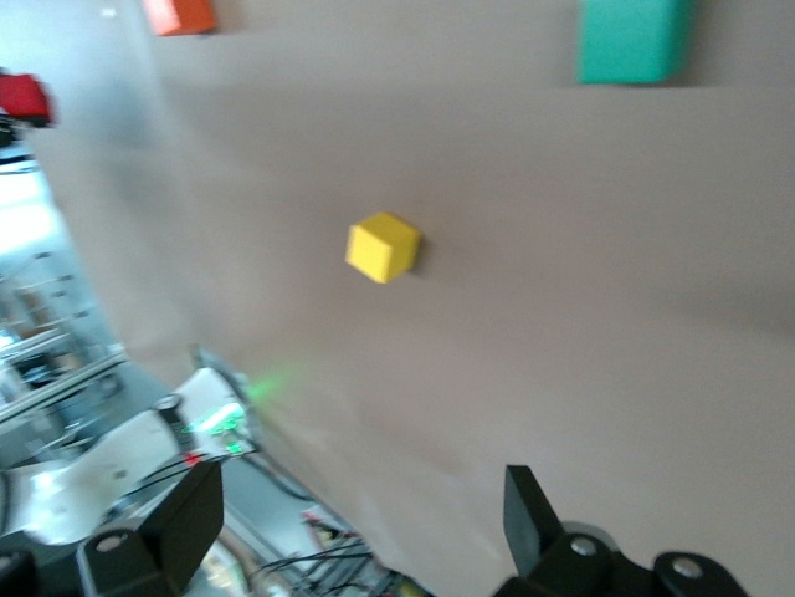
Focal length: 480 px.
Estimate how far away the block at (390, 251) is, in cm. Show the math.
Real size ≈ 7.5 cm
Edges: (350, 228), (412, 265)
Size in pixels = √((412 - 350)² + (265 - 228)²) = 72 px
Distance = focal length · real size / size in pixels = 480 · 7.5 / 72 = 50.0 cm
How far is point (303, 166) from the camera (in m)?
0.563
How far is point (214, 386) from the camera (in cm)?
96.7
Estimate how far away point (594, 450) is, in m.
0.483
